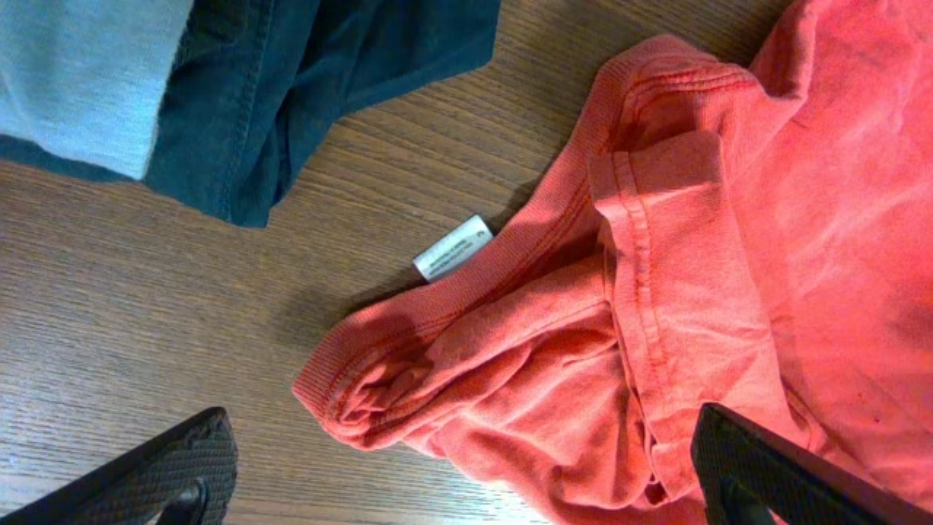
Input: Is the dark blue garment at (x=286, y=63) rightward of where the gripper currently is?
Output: No
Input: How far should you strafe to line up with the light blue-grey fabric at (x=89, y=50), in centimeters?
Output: 8 to the left
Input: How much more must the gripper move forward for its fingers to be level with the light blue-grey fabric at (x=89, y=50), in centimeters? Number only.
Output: 4
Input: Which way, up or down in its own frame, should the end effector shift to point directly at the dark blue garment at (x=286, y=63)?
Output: up
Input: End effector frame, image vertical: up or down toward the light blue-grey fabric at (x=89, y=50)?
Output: up
